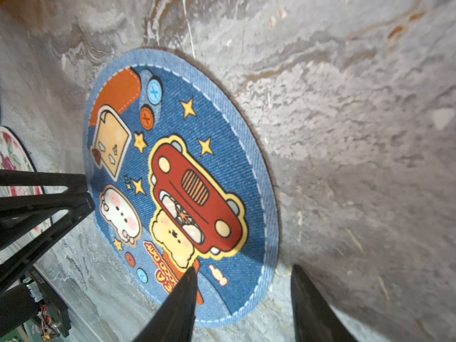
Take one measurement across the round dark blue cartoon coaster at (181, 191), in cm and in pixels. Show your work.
Real size ≈ 17.6 cm
Opposite edges: (101, 72), (258, 302)
Size in pixels = √((258 - 101)² + (302 - 72)²) = 278 px
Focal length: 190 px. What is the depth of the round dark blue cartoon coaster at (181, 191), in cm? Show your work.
Depth = focal length × real size / size in pixels = 190 × 17.6 / 278 = 12.0 cm
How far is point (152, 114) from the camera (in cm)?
11.8
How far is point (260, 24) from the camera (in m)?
0.078
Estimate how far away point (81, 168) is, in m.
0.185
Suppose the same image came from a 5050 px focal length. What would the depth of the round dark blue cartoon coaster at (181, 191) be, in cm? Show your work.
Depth = focal length × real size / size in pixels = 5050 × 17.6 / 278 = 319.7 cm
